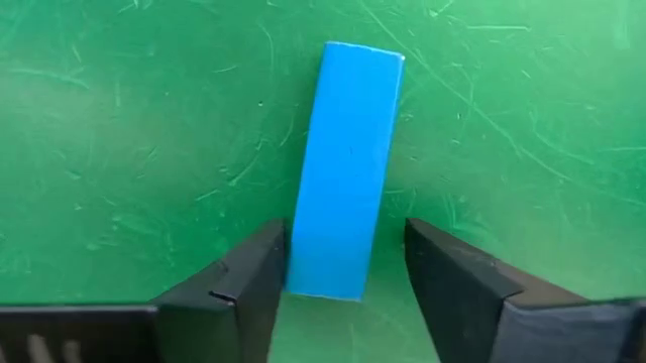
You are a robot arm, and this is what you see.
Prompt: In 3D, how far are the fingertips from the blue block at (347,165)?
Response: about 2.6 centimetres

